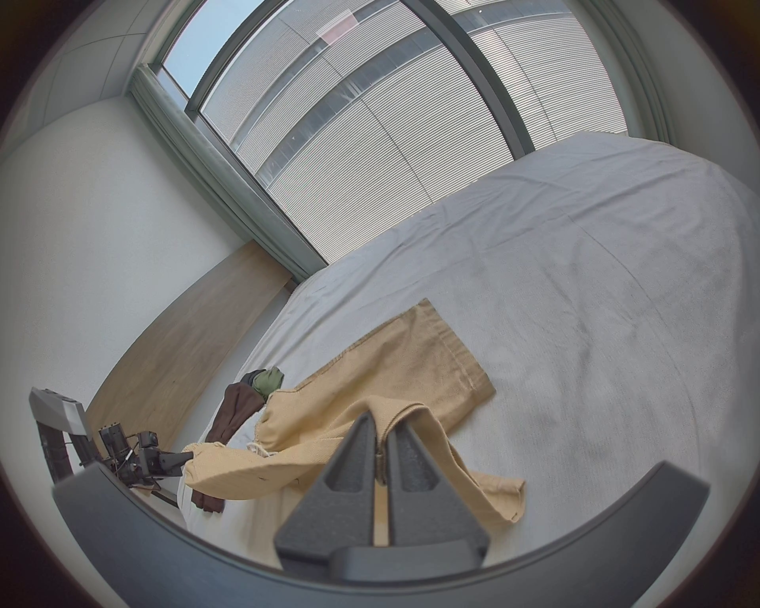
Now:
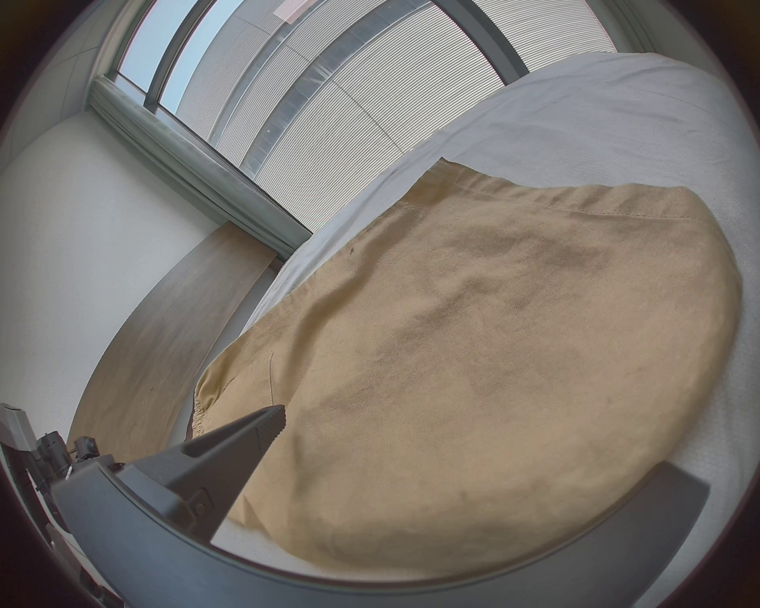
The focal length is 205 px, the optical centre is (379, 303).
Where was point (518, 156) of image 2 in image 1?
[464, 296]
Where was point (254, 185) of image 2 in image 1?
[280, 212]
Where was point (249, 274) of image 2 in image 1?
[267, 291]
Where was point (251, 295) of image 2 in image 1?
[266, 311]
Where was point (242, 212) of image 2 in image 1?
[267, 236]
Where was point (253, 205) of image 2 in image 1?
[278, 231]
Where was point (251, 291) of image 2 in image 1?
[267, 307]
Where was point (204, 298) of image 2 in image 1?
[227, 309]
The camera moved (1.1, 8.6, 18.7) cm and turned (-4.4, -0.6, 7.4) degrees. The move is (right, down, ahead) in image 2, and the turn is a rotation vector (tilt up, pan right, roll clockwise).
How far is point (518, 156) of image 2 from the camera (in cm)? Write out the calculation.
Same point in image 1: (464, 296)
Lens distortion: too large to triangulate
Estimated depth ≈ 14.9 cm
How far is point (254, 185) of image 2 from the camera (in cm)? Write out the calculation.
Same point in image 1: (280, 212)
Lens distortion: too large to triangulate
Estimated depth ≈ 98.3 cm
